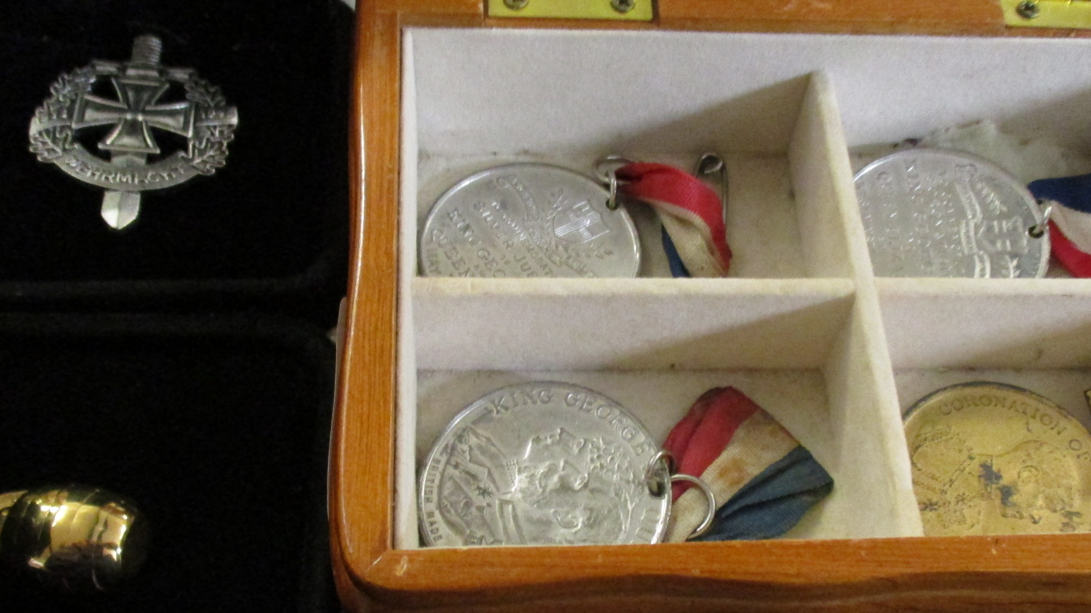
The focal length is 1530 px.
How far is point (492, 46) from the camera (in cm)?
21.3
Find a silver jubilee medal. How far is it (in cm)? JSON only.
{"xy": [548, 472], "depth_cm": 20.8}
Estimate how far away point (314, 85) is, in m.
0.244
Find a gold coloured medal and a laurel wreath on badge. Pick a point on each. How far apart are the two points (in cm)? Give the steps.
Gold coloured medal: pixel (1004, 465), depth ≈ 21.2 cm
Laurel wreath on badge: pixel (133, 127), depth ≈ 23.6 cm
Difference in the image plane ≈ 13.7 cm
Depth difference = 23.6 - 21.2 = 2.4 cm
Distance = sqrt(difference in the image plane^2 + depth difference^2) = sqrt(13.7^2 + 2.4^2) = 13.9 cm
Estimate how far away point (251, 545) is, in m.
0.209
